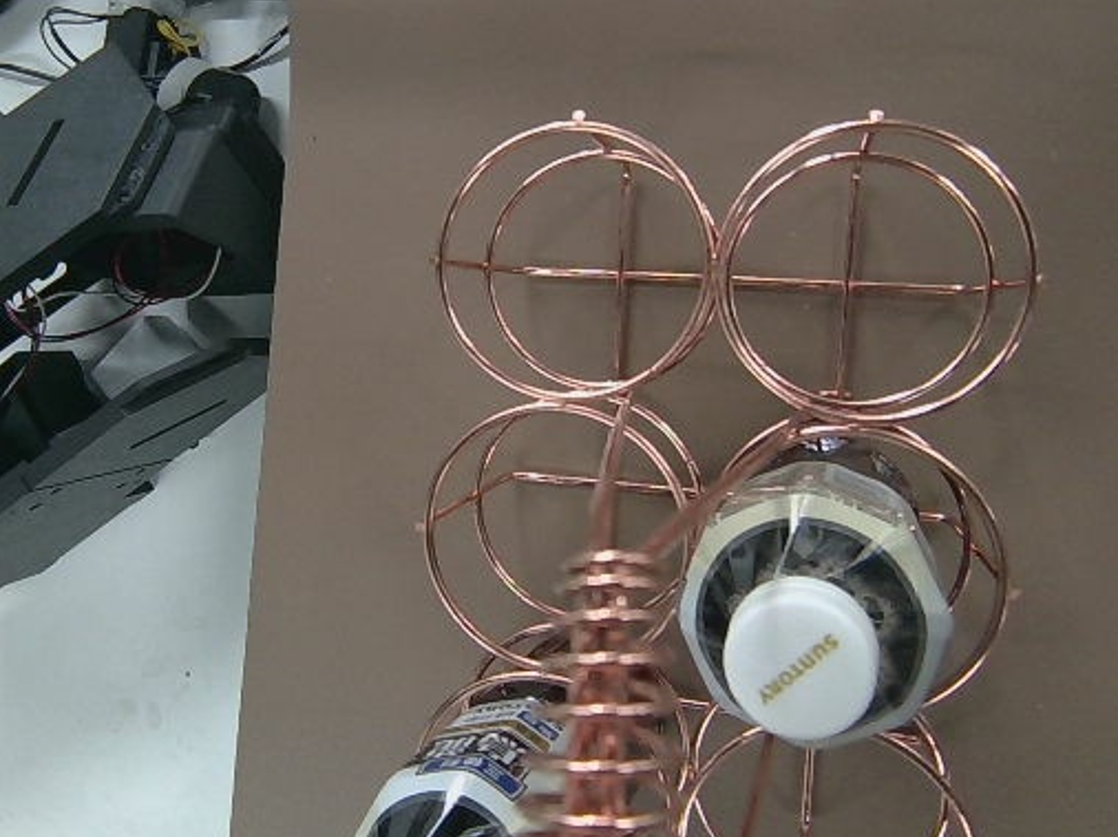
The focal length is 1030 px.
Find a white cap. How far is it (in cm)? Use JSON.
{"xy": [800, 643], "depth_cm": 23.2}
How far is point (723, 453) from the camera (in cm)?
42.1
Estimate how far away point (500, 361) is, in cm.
44.5
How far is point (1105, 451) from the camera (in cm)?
38.2
